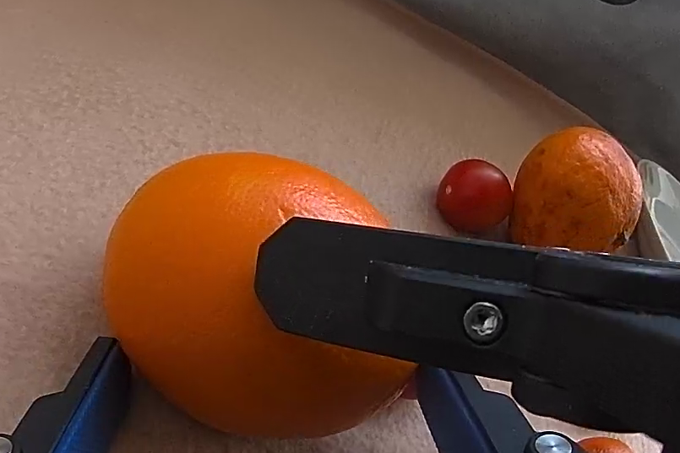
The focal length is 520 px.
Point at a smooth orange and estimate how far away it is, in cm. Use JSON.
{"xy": [182, 309], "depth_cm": 9.2}
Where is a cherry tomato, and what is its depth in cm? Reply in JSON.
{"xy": [474, 198], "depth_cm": 20.1}
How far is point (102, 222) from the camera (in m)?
0.14
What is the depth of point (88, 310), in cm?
12.3
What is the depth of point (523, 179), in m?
0.20
